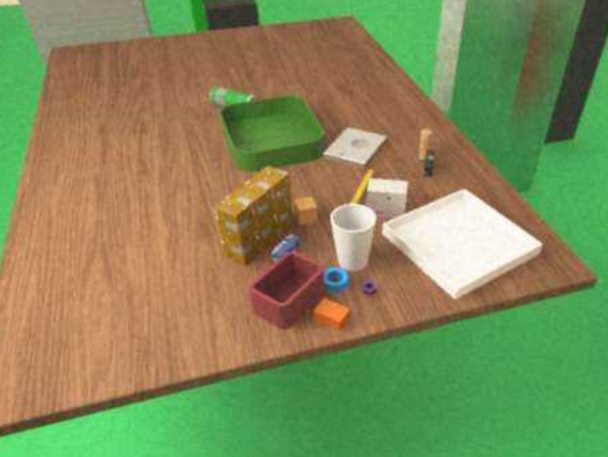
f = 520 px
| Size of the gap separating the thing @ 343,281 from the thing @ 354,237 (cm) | 1.8 |
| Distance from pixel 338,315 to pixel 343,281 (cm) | 9.2 |
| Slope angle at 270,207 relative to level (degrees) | 90 |
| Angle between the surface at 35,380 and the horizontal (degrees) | 0 |
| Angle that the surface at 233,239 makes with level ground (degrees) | 90 |
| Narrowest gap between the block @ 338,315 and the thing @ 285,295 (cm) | 2.1 |
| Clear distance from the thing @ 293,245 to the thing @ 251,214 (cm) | 3.1 |
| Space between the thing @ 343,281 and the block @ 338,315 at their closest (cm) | 4.1 |
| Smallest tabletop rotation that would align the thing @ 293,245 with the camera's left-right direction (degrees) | 57 |
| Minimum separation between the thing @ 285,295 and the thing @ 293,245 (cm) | 3.8 |
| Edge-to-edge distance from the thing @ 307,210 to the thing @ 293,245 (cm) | 6.1 |
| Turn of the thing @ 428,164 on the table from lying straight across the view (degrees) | 75 |
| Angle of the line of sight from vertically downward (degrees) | 51 |
